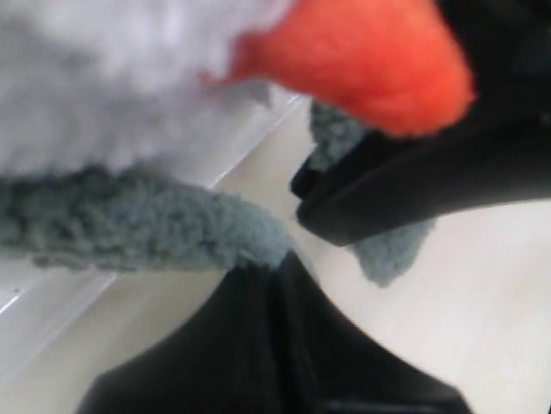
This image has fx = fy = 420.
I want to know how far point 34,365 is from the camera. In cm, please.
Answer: 17.2 centimetres
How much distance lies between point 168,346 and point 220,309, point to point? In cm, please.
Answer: 1.6 centimetres
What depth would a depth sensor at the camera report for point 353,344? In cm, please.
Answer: 7.2 centimetres
